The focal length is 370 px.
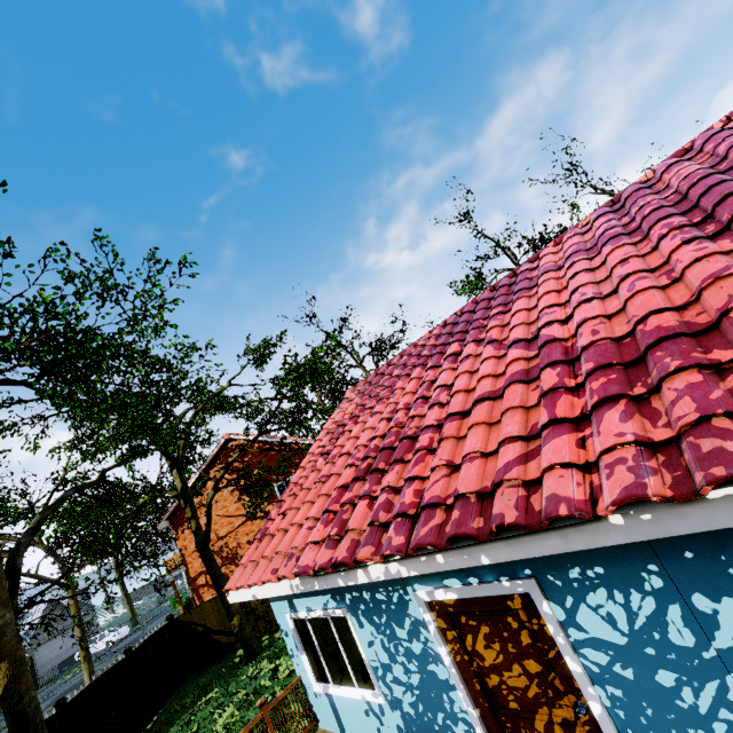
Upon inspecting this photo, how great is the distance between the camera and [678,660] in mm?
3000

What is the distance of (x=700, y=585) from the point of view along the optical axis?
9.32 feet

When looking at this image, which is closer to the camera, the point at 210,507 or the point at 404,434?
the point at 404,434

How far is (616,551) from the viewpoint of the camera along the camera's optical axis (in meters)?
3.19

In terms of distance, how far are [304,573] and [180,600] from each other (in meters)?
25.3

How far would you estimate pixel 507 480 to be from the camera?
3451mm

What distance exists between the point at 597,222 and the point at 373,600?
23.5 feet

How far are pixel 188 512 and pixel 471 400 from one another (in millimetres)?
14121

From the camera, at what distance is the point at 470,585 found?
4180 millimetres

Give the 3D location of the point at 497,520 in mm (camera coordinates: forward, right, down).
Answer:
(3170, 1134, 1332)

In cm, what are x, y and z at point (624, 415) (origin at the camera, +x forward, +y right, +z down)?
(299, 211, 40)

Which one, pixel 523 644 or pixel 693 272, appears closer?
pixel 693 272

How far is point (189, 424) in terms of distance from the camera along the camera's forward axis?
15469 mm

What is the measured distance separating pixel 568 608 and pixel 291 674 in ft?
36.0

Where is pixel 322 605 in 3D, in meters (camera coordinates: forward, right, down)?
(6.23, -0.75, 4.06)

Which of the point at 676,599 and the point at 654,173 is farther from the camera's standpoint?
the point at 654,173

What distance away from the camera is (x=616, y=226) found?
18.5 feet

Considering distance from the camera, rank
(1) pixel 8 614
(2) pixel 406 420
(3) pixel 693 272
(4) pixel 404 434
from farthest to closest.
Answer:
(1) pixel 8 614
(2) pixel 406 420
(4) pixel 404 434
(3) pixel 693 272

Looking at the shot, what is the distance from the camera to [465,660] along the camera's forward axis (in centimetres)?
443

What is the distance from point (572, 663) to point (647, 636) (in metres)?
0.82

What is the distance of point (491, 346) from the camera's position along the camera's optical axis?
231 inches

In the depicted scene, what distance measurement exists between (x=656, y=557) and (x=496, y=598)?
1718 millimetres

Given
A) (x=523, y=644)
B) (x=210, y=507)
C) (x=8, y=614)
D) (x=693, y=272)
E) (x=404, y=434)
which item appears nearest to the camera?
(x=693, y=272)
